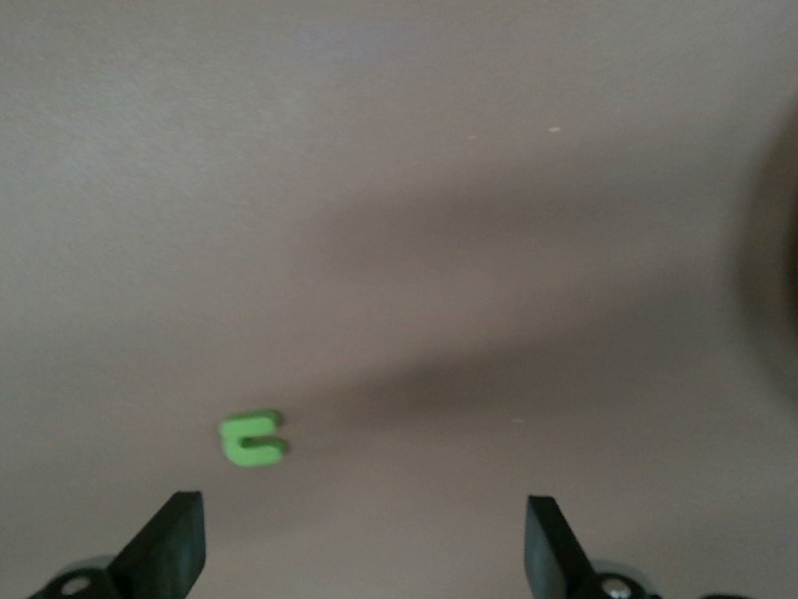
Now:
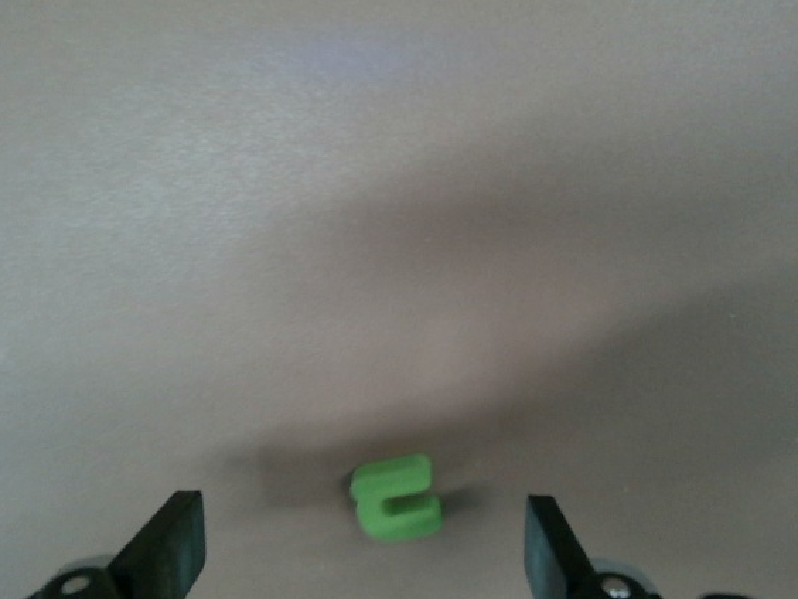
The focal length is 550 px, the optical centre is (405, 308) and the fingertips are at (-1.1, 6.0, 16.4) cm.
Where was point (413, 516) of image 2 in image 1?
[261, 450]
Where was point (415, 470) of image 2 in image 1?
[265, 420]
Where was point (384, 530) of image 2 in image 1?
[239, 457]
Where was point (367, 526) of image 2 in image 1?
[228, 453]
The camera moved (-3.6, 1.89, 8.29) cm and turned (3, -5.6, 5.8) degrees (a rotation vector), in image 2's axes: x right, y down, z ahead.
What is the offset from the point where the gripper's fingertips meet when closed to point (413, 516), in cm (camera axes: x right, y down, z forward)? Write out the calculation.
Match in image 1: (261, 450)
Lens distortion: small
With the camera's turn undone = (261, 450) rotated by (-3, 5.6, -5.8) degrees = (332, 489)
Parallax in x = 332 - 413 = -81 px
Pixels from centre = 332 - 405 = -73 px
Depth = (focal length × move right - pixels from centre × move ahead) / parallax = (550 × (-3.6) - (-73) × 8.29) / (-81) = (-1980 - (-605.17)) / (-81) = -1374.83 / (-81) = 17.0 cm
Right of the camera = (x - centre x) × depth / focal length = (413 - 405) × 17.0 / 550 = 0.2 cm
Down from the camera = (y - centre y) × depth / focal length = (516 - 308) × 17.0 / 550 = 6.4 cm
Offset = (right, down, depth) - fingertips = (0.2, 6.4, 17.0) - (-1.1, 6.0, 16.4) = (1.3, 0.4, 0.6) cm
Would the fingertips close on that exact spot? maybe
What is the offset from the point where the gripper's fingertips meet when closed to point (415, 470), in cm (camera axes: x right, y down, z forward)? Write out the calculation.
Match in image 1: (265, 420)
Lens distortion: small
With the camera's turn undone = (265, 420) rotated by (-3, 5.6, -5.8) degrees = (333, 459)
Parallax in x = 333 - 415 = -82 px
Pixels from centre = 333 - 405 = -72 px
Depth = (focal length × move right - pixels from centre × move ahead) / parallax = (550 × (-3.6) - (-72) × 8.29) / (-82) = (-1980 - (-596.88)) / (-82) = -1383.12 / (-82) = 16.9 cm
Right of the camera = (x - centre x) × depth / focal length = (415 - 405) × 16.9 / 550 = 0.3 cm
Down from the camera = (y - centre y) × depth / focal length = (470 - 308) × 16.9 / 550 = 5.0 cm
Offset = (right, down, depth) - fingertips = (0.3, 5.0, 16.9) - (-1.1, 6.0, 16.4) = (1.4, -1.0, 0.5) cm
Would the fingertips close on that exact spot? maybe
